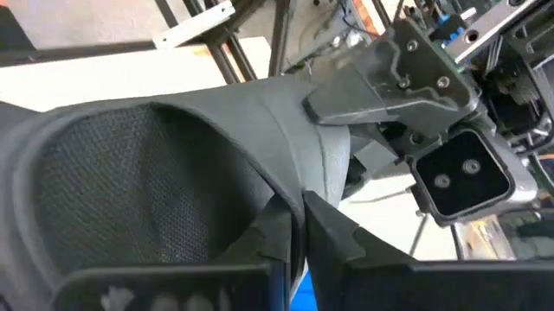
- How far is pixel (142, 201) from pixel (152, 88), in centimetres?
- 41.9 cm
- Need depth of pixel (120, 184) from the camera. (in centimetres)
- 9.1 cm
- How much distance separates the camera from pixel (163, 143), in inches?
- 3.9 in
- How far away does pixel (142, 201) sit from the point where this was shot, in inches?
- 3.8 in
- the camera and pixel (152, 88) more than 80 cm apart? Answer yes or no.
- no
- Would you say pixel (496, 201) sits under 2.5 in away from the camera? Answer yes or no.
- no
